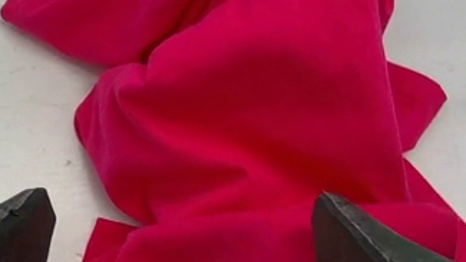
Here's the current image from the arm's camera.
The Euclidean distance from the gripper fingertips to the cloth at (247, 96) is 12.1 cm.
